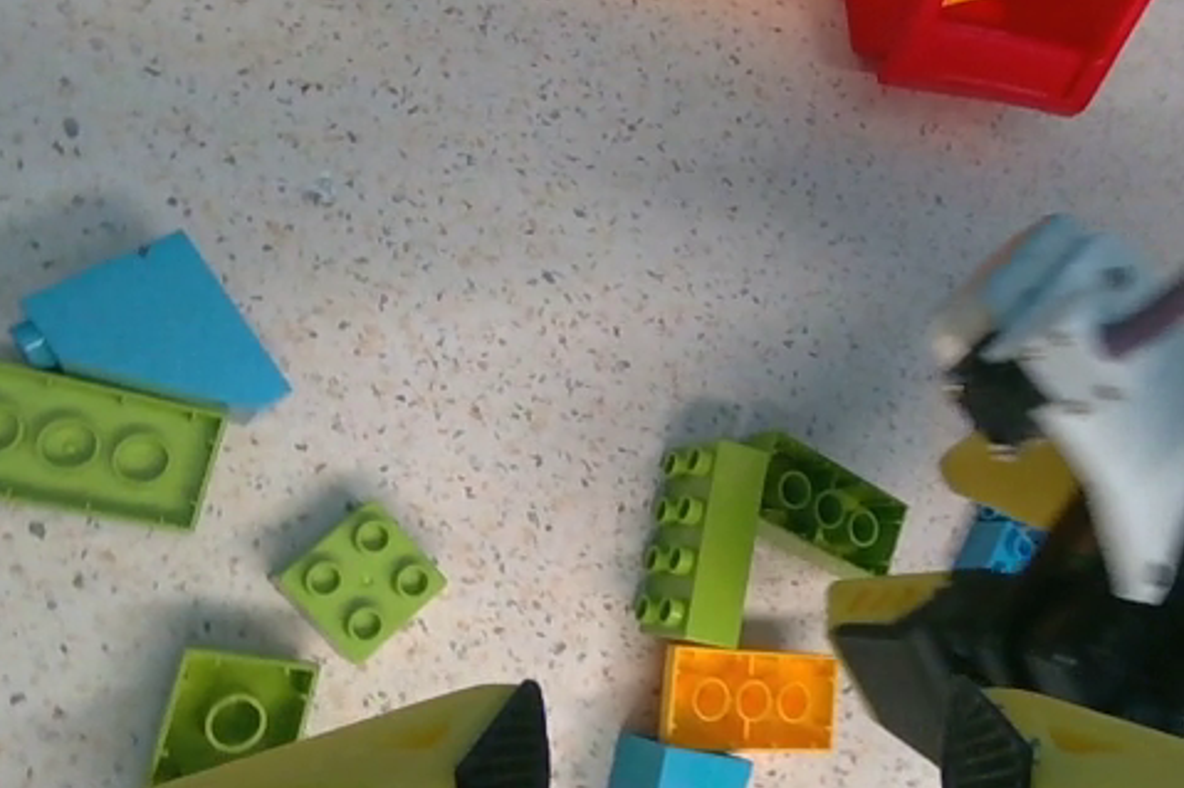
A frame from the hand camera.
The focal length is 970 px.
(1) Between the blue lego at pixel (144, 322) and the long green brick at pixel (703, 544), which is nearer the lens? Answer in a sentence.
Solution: The nearer one is the blue lego.
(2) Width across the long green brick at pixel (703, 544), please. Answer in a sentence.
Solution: My estimate is 0.033 metres.
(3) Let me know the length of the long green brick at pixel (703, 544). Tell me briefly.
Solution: Approximately 0.061 metres.
